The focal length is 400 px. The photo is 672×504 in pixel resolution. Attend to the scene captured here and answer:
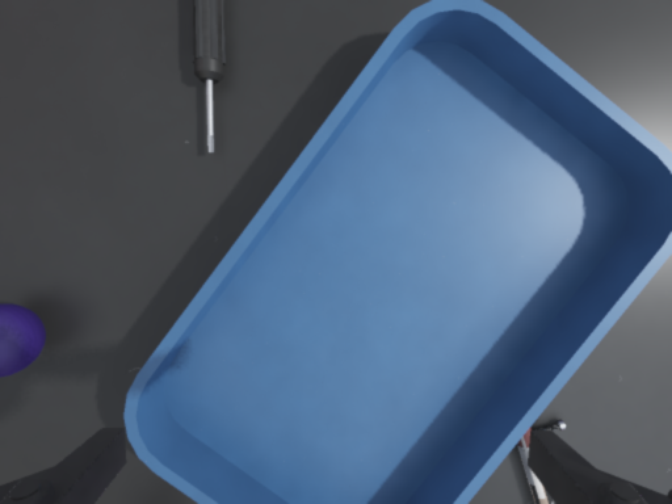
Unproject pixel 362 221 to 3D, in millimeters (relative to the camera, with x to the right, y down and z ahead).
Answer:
(17, -19, 249)

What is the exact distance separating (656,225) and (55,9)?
0.378 metres

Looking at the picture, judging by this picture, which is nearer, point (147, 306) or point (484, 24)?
point (484, 24)

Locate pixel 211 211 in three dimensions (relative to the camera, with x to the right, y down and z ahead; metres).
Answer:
(-0.078, -0.025, 0.250)

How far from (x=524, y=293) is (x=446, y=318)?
0.052 m

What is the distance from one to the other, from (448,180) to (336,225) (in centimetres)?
7.5

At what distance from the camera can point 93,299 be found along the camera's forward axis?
0.254 metres

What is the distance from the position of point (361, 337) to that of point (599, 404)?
165mm

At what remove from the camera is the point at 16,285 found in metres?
0.253

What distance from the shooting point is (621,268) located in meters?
0.232

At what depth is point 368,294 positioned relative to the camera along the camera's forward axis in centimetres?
25.2

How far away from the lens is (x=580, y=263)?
252mm

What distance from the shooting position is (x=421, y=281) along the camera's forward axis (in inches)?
9.93

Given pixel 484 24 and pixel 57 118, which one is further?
pixel 57 118

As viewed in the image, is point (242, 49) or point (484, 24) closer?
point (484, 24)

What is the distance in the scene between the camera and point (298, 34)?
243 mm

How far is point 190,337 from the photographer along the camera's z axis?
9.97 inches
